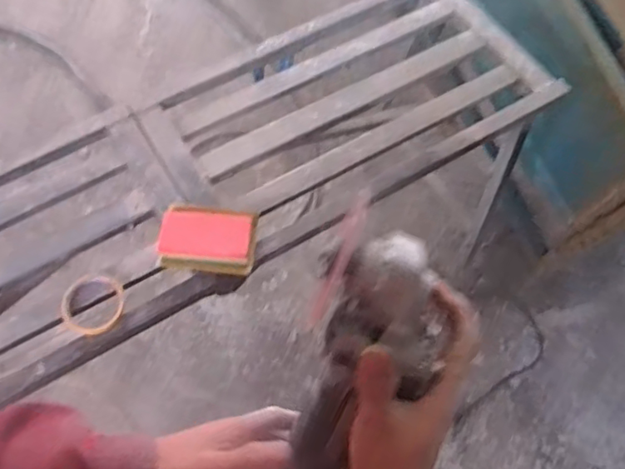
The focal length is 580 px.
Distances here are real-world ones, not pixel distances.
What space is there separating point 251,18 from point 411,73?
3.528 ft

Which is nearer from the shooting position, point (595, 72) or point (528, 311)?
point (595, 72)

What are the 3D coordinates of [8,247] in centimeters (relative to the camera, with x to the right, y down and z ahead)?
(-48.1, 2.1, 88.9)

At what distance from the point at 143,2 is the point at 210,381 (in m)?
1.28

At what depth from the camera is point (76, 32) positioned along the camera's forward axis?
189.7 centimetres

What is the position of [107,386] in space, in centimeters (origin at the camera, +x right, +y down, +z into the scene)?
(-52.8, 38.7, 146.2)

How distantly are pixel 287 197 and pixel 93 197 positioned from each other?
0.31 metres

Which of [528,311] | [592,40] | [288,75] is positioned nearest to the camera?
[288,75]

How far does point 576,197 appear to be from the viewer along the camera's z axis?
1305 millimetres

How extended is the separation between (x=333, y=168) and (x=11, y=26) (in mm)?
1398

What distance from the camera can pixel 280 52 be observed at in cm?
106.0

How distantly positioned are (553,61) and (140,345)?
3.947 ft

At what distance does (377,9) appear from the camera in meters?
1.15

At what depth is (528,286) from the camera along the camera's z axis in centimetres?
160.6

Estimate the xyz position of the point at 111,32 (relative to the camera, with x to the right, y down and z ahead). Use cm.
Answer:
(-67.1, -67.4, 188.7)

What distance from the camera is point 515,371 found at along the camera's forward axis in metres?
1.62

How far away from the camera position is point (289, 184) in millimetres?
951

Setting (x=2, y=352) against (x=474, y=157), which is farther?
(x=474, y=157)

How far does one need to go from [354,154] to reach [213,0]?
48.08 inches

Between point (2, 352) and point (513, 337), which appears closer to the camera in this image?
point (2, 352)

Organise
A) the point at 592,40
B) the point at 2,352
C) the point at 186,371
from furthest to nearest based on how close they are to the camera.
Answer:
1. the point at 186,371
2. the point at 592,40
3. the point at 2,352

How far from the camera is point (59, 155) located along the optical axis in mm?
943

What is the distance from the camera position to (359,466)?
0.38 metres
